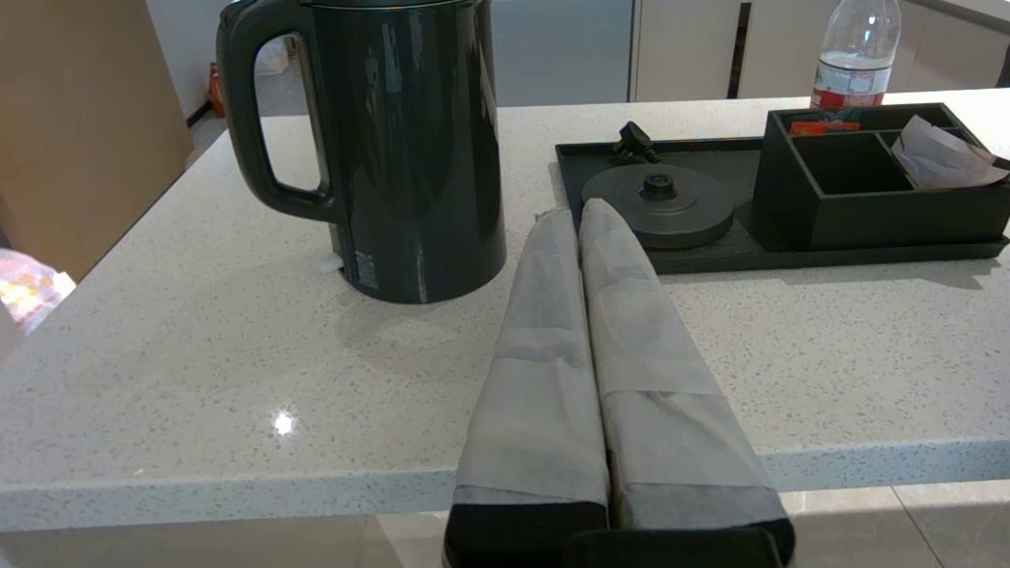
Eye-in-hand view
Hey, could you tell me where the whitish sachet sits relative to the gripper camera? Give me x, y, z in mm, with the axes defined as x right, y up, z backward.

(337, 89, -504)

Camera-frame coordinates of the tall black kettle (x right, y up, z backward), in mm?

(-78, 91, -418)

